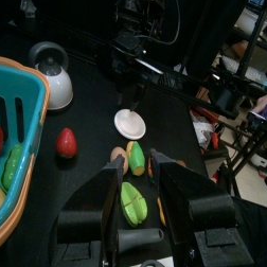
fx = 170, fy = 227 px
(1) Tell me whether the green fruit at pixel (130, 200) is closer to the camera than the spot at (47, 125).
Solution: yes
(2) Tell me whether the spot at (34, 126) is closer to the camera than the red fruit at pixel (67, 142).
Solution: yes
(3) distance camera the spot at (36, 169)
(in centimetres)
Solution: 35.0 centimetres
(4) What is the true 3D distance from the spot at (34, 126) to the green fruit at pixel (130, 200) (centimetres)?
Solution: 20.1 centimetres
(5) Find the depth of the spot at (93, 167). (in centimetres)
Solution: 39.9 centimetres
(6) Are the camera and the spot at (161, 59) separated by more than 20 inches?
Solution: yes
